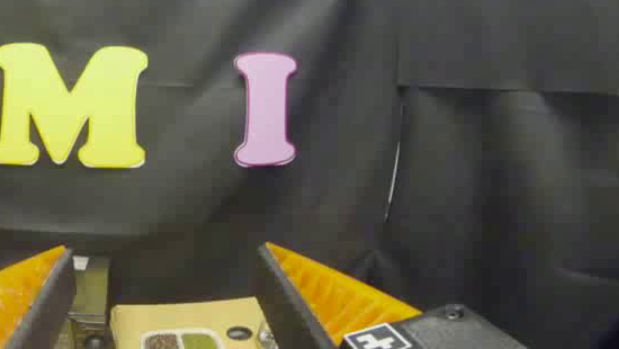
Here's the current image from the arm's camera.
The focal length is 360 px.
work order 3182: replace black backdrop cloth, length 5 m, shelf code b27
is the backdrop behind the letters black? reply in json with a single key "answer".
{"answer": "yes"}
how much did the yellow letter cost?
i can't tell the price of the yellow letter from a photo.
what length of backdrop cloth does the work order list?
the work order lists a length of 5 m.
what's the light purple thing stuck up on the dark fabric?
a letter i
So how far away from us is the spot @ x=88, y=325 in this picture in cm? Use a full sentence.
The spot @ x=88, y=325 has a depth from the camera of 39 centimetres.
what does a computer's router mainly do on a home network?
passes data between devices and the internet
